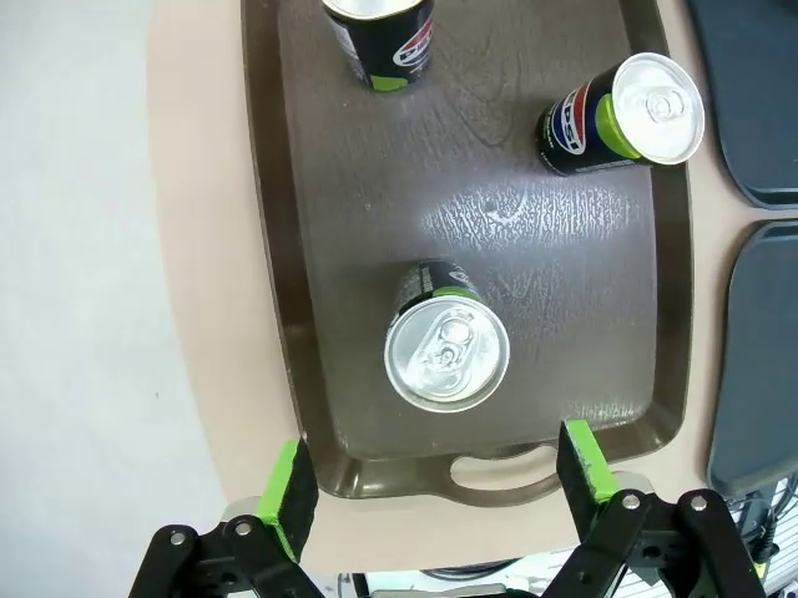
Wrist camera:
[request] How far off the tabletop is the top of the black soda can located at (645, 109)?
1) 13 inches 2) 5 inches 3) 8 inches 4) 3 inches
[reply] 2
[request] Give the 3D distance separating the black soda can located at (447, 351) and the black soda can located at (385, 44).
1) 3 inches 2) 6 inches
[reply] 2
